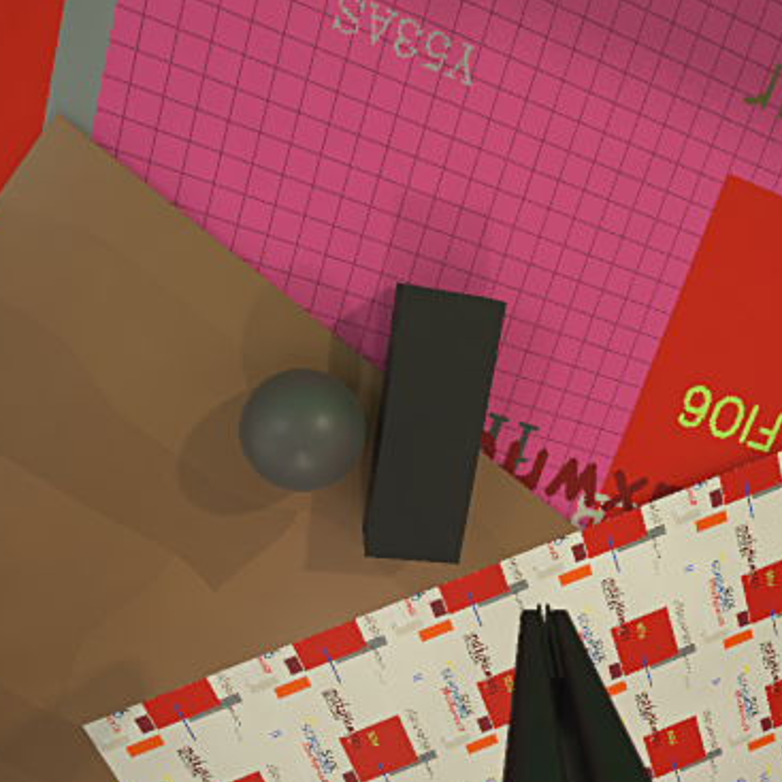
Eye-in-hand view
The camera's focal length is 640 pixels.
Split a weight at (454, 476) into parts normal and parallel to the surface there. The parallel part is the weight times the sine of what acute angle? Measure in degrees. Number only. 0
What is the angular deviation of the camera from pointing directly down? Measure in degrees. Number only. 12
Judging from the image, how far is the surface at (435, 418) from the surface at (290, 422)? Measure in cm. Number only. 5
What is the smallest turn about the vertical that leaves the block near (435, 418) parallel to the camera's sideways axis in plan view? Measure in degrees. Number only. 82
